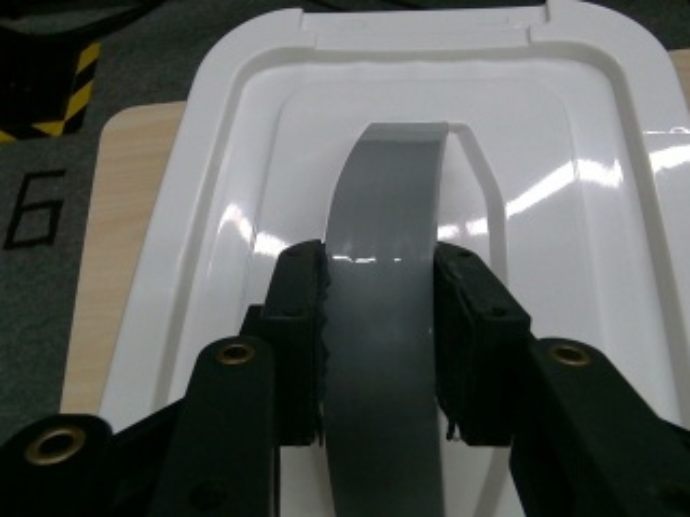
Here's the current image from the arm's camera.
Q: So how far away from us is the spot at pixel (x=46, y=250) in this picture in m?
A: About 1.010 m
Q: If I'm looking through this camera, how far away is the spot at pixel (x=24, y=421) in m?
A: About 0.842 m
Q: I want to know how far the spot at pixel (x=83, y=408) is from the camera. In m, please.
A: About 0.245 m
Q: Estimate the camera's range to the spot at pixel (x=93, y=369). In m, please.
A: About 0.255 m
